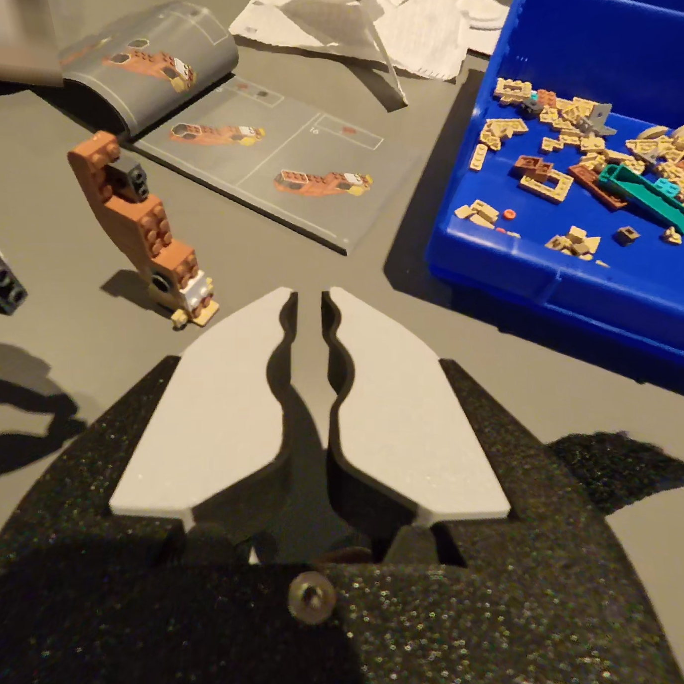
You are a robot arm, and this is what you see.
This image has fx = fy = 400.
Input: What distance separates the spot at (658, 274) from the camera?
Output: I'd estimate 11.0 inches.
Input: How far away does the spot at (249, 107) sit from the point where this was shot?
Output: 12.4 inches.
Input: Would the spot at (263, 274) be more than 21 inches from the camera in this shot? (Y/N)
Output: N.
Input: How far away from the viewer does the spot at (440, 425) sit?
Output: Somewhere near 3.2 inches.
